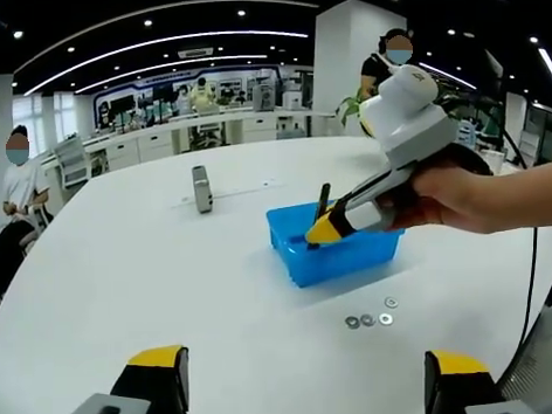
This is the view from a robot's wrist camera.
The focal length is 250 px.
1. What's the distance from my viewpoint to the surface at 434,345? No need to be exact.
Around 19 cm.
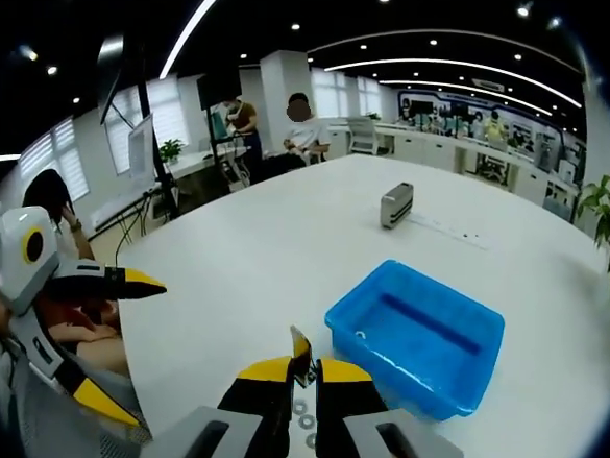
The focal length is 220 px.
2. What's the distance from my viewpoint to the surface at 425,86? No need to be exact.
Around 423 cm.
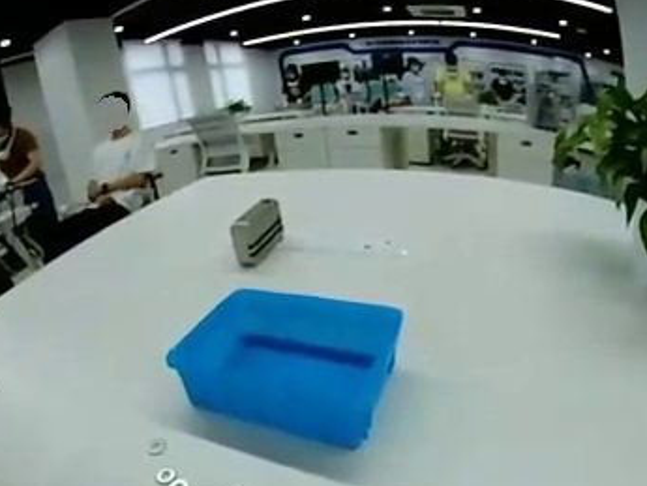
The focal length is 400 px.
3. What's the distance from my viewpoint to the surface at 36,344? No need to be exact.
Around 42 cm.
